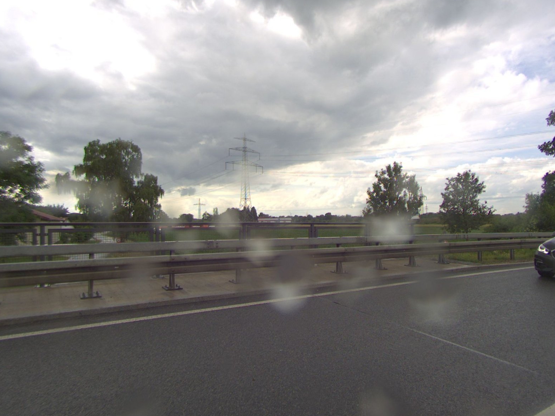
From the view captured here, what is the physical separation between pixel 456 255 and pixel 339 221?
179 inches

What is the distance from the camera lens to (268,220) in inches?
334

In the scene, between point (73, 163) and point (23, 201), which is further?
point (73, 163)

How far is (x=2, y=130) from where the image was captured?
2023cm

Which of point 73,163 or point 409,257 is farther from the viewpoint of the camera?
point 73,163

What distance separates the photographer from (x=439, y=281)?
25.2 ft

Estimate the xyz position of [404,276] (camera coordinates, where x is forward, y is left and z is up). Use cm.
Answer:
(822, -292, -153)

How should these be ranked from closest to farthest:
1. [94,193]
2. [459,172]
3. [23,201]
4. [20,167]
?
[20,167]
[23,201]
[94,193]
[459,172]

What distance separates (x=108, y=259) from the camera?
536 centimetres

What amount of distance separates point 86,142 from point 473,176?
50.6m

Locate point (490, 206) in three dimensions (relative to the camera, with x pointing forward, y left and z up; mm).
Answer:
(43956, -25988, 118)

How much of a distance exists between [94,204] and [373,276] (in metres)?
44.2

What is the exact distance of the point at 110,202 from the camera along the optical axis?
45.7 meters

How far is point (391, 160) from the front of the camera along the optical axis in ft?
131

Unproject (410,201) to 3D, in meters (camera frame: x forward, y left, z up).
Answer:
(38.05, -14.14, 0.70)

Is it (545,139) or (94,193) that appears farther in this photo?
(545,139)

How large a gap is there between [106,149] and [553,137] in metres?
83.2

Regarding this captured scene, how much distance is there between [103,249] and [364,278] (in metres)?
5.22

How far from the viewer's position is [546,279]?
817 centimetres

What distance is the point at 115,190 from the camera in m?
44.7

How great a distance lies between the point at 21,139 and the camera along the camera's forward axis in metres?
21.0

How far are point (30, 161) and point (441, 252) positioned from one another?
2305cm

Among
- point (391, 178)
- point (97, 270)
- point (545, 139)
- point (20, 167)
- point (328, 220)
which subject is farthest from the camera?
point (545, 139)
